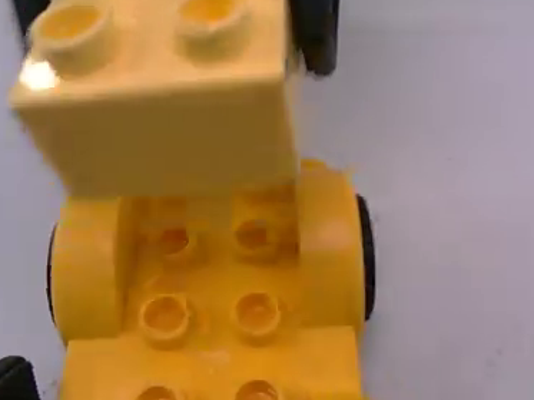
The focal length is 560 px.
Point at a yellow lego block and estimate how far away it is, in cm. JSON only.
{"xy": [149, 91], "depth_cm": 6.2}
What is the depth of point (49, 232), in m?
0.140
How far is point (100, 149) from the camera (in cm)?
6.8
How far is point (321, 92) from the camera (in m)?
0.173
